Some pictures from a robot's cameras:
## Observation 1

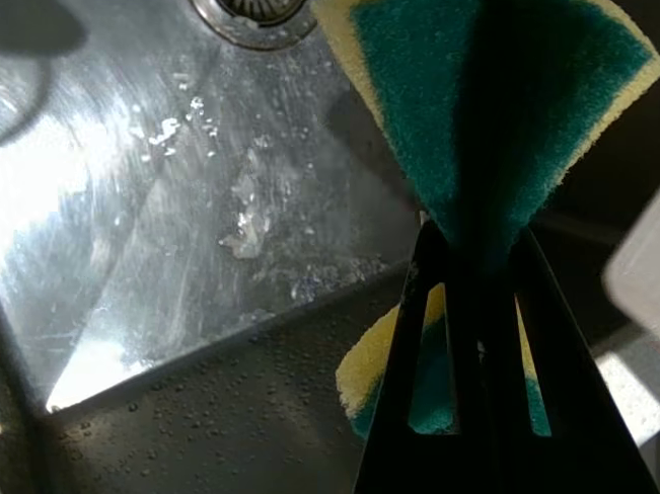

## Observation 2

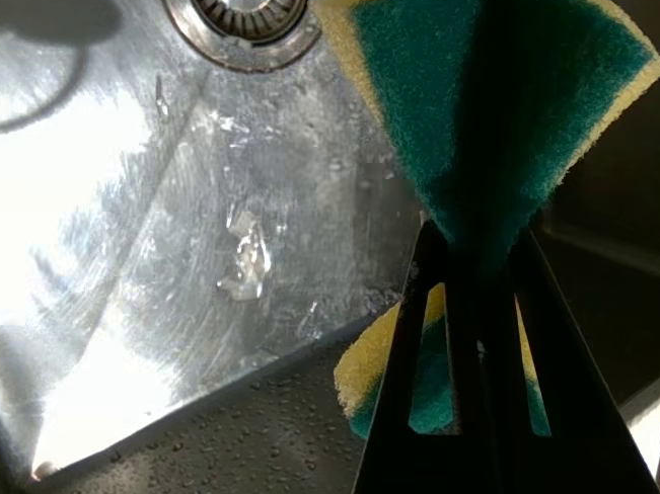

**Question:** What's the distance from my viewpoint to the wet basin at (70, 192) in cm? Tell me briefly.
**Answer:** 40.1 centimetres.

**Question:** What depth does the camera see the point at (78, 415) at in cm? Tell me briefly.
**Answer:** About 43.1 centimetres.

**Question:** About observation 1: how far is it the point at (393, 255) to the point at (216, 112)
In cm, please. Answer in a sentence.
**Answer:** I'd say 20.2 centimetres.

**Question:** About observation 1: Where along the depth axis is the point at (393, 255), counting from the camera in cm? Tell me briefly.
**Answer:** Close to 59.3 centimetres.

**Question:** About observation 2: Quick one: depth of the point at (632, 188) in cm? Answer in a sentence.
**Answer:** The depth is 51.5 centimetres.

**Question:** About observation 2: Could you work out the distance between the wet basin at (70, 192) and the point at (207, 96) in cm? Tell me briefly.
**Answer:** Best guess: 10.0 centimetres.

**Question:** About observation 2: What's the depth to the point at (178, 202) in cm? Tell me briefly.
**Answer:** 43.5 centimetres, roughly.

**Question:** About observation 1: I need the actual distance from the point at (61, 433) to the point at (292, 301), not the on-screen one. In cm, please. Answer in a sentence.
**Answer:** That's roughly 18.9 centimetres.

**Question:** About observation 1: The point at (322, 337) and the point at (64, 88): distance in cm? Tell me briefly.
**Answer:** Close to 24.9 centimetres.

